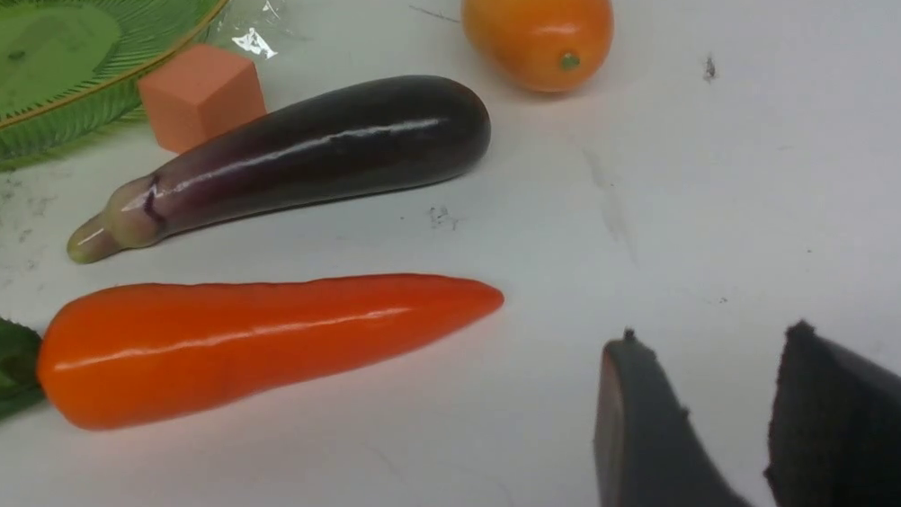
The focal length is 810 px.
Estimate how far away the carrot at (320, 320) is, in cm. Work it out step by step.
Physical size: about 14.8 cm
Opposite edges: (36, 372), (494, 289)
Apparent size = sqrt((494 - 36)^2 + (372 - 289)^2) = 465 px
Depth = focal length * physical size / apparent size = 810 * 14.8 / 465 = 25.8 cm
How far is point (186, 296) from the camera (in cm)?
26.3
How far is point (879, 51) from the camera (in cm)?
37.8
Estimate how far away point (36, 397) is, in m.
0.265
